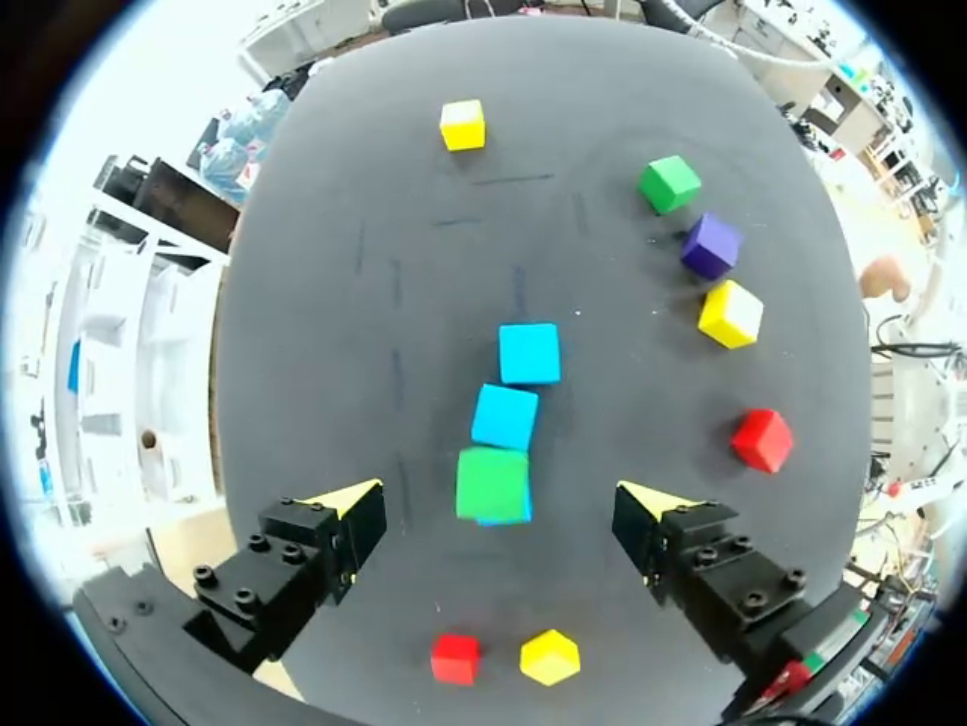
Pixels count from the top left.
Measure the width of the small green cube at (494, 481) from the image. That'd be about 0.031 m.
